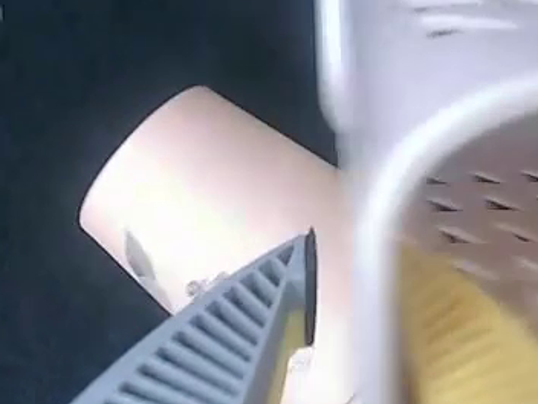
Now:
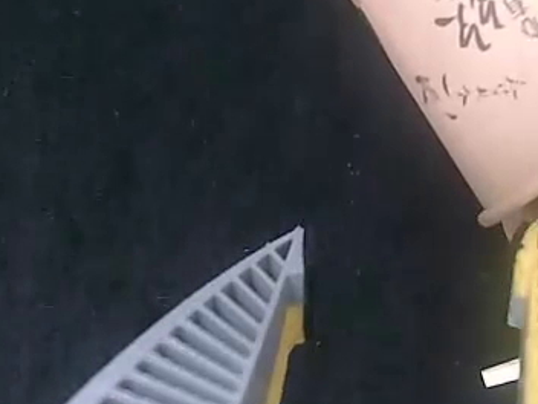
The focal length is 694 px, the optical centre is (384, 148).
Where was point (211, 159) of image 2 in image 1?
hidden
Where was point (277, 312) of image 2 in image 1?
on the gripper
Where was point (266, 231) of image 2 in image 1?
out of view
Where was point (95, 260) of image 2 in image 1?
out of view
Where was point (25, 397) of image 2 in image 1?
out of view
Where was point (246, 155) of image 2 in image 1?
hidden
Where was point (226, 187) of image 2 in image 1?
out of view
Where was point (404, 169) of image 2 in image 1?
hidden
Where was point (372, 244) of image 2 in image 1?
out of view
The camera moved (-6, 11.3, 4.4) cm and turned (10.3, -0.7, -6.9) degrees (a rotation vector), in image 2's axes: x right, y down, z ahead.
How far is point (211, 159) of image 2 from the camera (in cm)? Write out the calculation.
In image 1: hidden, so can't triangulate
Depth ≈ 17.8 cm
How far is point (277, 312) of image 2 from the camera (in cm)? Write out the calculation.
In image 1: it moves with the camera, so can't triangulate
Depth ≈ 10.9 cm
